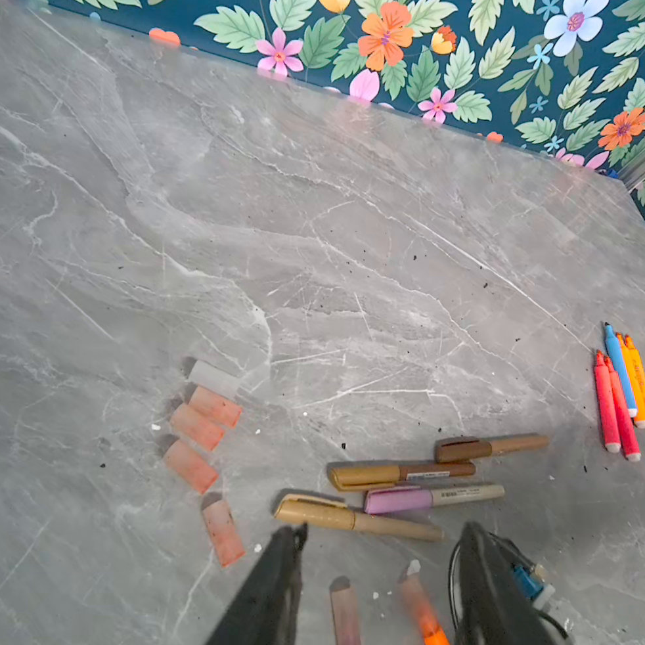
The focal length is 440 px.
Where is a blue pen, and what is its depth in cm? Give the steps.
Position in the image: (611, 338)
Edge pixels: (607, 323), (633, 417)
Apparent span = √((633 − 607)² + (417 − 323)²) = 98 px
Physical span ≈ 12.0 cm
Depth = focal length × physical span ÷ apparent span = 440 × 12.0 ÷ 98 = 53.9 cm
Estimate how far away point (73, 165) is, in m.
0.371
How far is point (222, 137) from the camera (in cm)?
45.9
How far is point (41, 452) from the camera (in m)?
0.271
